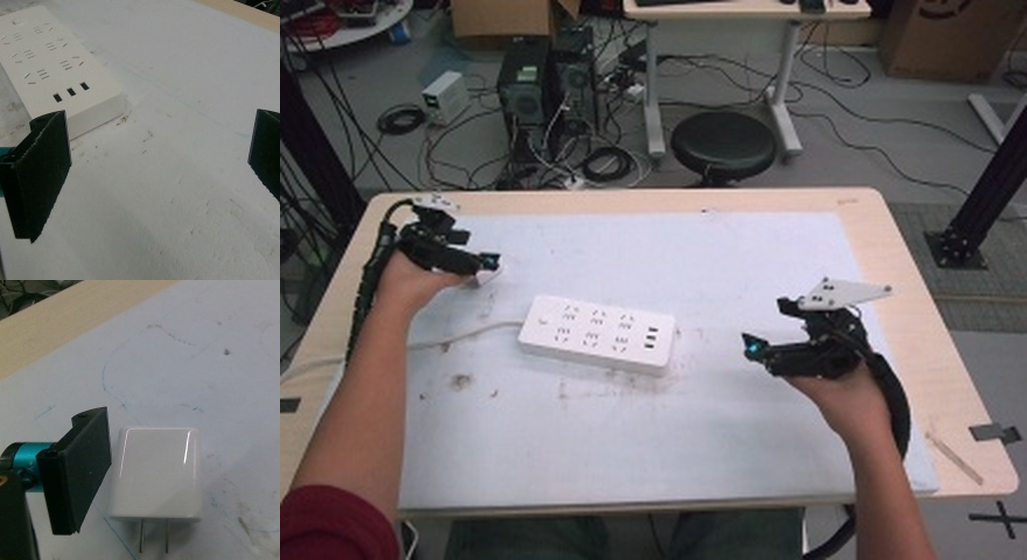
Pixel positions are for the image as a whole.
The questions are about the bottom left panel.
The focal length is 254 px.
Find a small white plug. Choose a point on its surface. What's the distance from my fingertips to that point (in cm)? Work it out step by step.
Where the fingertips would meet: at (200, 434), depth ≈ 11.2 cm
Small white plug: at (156, 474), depth ≈ 13.1 cm
Forward = object depth − fingertip depth = 13.1 − 11.2 = 1.9 cm
Right of the fingertips ≈ -2.1 cm
Down from the fingertips ≈ 2.2 cm
Straight-line distance = √(forward² + right² + down²) = √(1.9² + (-2.1)² + 2.2²) = 3.6 cm
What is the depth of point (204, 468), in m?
0.157
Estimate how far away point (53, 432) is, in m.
0.171
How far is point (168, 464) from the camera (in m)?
0.134
